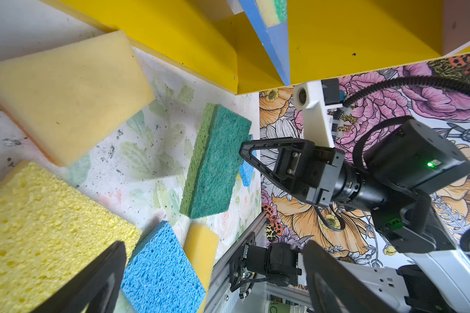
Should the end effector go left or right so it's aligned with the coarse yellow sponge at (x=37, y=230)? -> Left.
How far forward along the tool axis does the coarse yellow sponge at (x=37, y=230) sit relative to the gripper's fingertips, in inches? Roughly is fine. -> 1 inch.
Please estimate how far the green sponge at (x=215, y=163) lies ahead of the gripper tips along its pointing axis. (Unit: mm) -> 111 millimetres.
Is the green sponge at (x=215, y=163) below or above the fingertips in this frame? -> Above.
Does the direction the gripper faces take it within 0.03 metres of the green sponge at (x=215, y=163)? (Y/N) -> Y.
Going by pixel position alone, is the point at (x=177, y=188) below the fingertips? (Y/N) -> N.
